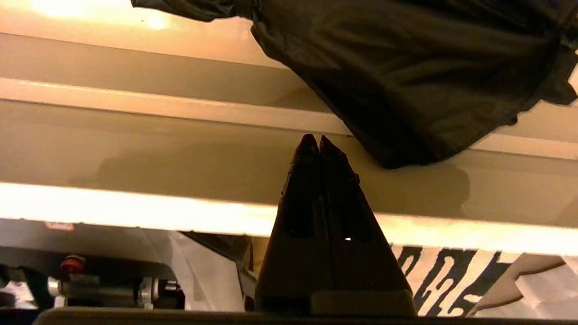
true distance the point at <96, 279> to the point at <77, 241> (meters):
0.069
the point at <83, 299> range from camera (meters):
0.413
the point at <204, 261> depth (meters):
0.394
